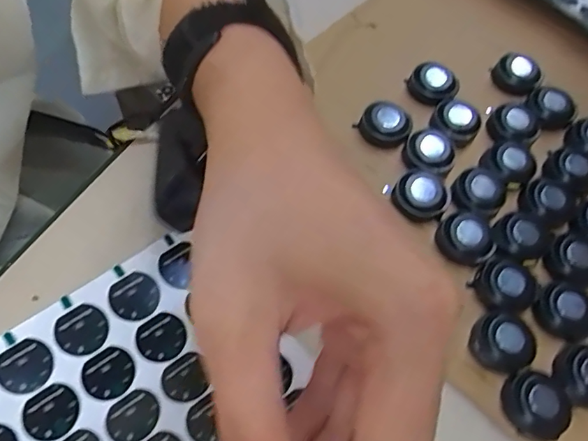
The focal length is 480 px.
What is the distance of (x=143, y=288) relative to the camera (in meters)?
0.24

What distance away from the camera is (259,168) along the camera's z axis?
15.0 cm

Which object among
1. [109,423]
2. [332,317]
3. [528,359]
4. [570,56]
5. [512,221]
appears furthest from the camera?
[570,56]

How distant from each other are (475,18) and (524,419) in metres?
0.32

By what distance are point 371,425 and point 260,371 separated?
0.03 metres

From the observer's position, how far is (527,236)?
26.8 cm

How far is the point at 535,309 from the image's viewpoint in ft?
0.84

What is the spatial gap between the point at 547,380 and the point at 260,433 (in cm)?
16.8

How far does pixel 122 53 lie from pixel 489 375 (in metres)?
0.27

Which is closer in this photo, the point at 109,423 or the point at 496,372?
the point at 109,423

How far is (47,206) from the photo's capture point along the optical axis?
322mm

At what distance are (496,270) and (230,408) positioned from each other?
17.9 centimetres

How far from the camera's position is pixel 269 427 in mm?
127

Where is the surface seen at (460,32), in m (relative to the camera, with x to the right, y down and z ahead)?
(0.148, -0.167, 0.429)

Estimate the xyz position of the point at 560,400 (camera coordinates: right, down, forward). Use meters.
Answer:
(0.126, 0.085, 0.229)

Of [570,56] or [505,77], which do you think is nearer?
[505,77]

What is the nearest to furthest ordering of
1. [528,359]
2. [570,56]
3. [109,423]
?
[109,423]
[528,359]
[570,56]

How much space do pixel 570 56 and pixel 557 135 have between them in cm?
9.0

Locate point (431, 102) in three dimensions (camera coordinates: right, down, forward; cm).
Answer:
(8.9, -7.7, 31.5)

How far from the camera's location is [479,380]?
0.24 metres

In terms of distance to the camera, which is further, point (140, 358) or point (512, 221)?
point (512, 221)

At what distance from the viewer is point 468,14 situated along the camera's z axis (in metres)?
0.41

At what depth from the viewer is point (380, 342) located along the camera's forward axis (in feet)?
0.38
